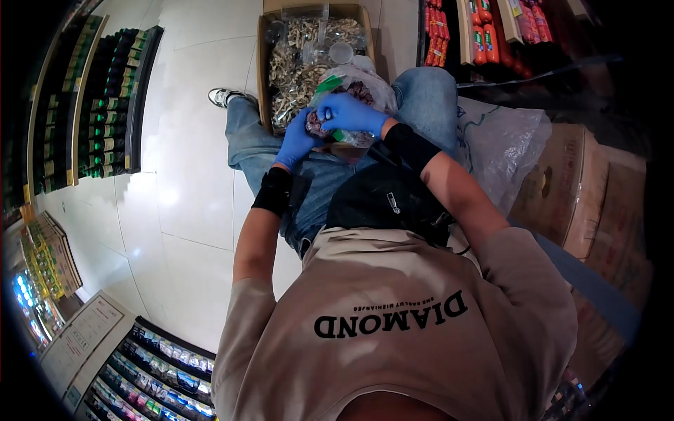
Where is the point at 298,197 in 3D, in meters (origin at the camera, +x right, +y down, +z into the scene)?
(-0.070, -0.030, 0.470)

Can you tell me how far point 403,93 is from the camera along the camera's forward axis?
19.36 inches

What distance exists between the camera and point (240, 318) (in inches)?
10.24

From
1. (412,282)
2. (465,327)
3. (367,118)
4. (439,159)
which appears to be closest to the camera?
(465,327)

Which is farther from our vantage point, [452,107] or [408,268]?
[452,107]

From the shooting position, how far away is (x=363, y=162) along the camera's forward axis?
476mm

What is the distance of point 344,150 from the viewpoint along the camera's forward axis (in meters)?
0.944

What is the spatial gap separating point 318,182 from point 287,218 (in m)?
0.107

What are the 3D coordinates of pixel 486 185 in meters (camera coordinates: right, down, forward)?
(0.323, -0.052, 0.359)

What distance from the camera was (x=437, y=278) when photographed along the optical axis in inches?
9.36

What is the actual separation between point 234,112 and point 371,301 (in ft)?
2.572

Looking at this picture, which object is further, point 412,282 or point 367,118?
point 367,118

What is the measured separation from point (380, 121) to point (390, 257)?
0.258 m

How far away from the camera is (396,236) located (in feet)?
1.099

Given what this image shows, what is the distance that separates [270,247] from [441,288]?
1.029 ft

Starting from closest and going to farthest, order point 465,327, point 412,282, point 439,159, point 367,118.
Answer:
point 465,327 → point 412,282 → point 439,159 → point 367,118

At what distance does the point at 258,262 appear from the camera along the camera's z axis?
0.368 meters

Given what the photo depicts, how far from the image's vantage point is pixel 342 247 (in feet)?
1.194

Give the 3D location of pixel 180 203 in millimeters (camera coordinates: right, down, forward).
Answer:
(-937, -47, 1120)

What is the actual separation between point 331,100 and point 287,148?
15.4 cm

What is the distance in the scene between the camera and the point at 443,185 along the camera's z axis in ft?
1.145

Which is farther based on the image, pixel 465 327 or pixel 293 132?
pixel 293 132

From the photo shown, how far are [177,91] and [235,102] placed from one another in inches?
23.13
